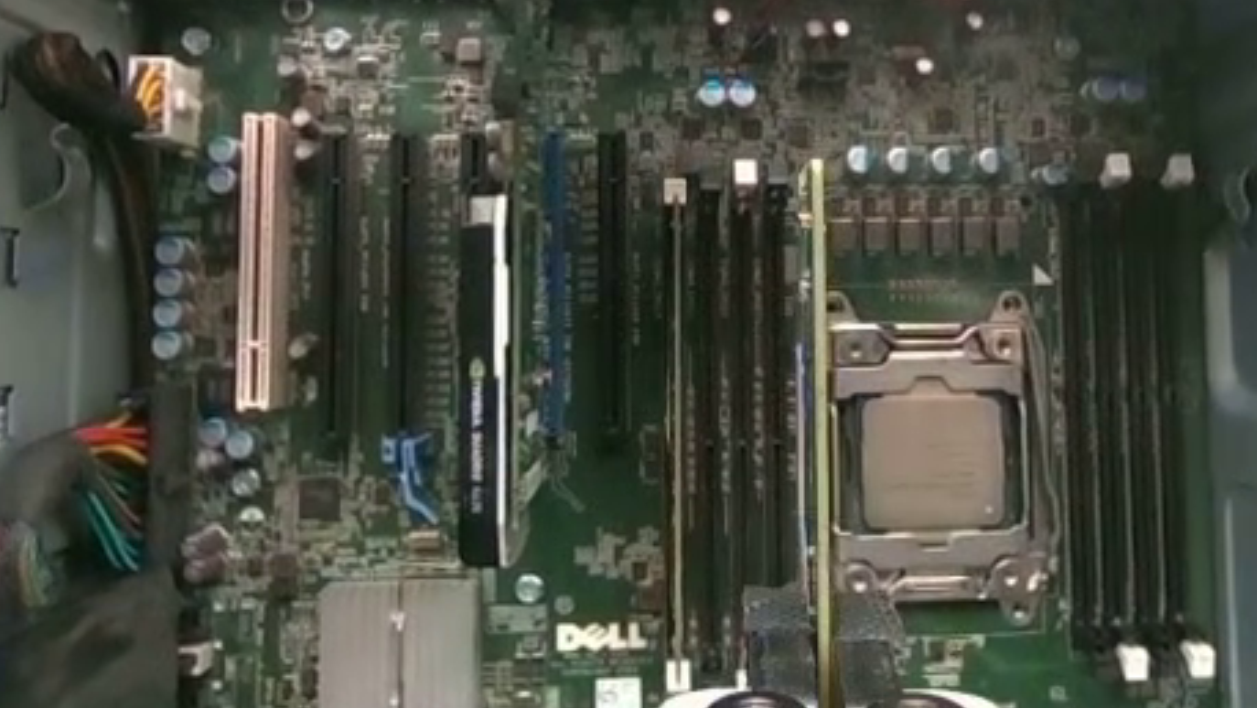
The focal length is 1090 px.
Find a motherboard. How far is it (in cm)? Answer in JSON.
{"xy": [487, 278], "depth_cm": 26.0}
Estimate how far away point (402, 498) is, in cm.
32.1
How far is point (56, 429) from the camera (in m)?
0.279
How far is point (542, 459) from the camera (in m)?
0.294
